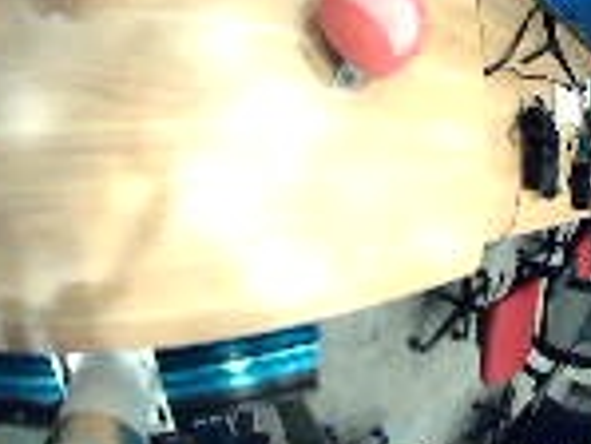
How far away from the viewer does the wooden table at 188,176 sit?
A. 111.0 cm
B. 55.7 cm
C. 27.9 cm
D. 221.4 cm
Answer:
C
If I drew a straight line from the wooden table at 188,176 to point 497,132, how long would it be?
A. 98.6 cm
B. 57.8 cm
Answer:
B
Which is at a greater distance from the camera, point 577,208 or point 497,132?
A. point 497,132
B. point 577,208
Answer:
B
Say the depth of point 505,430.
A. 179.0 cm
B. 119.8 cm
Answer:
A
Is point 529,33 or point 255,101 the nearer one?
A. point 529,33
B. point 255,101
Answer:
B
